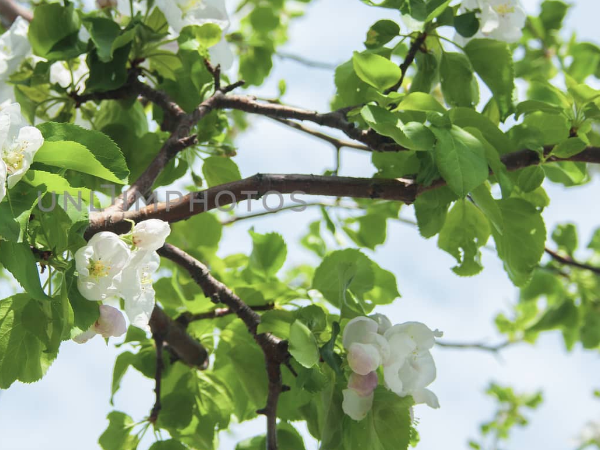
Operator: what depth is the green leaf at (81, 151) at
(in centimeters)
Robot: 54.9 centimetres.
